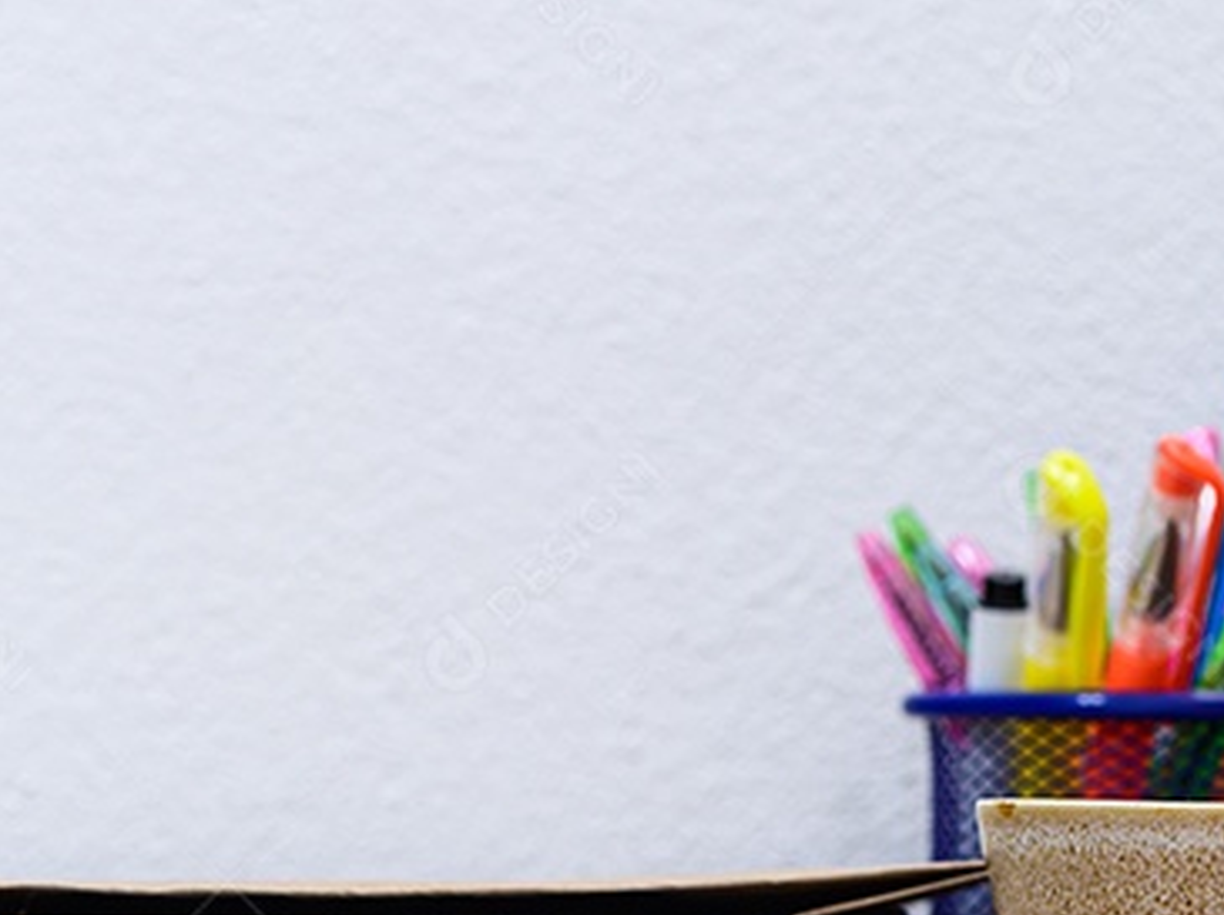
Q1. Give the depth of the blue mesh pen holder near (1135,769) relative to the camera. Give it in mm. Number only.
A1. 628

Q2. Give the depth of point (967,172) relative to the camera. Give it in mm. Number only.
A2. 724

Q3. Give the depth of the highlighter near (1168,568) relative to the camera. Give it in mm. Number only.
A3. 638

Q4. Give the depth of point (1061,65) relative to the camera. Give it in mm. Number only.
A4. 725

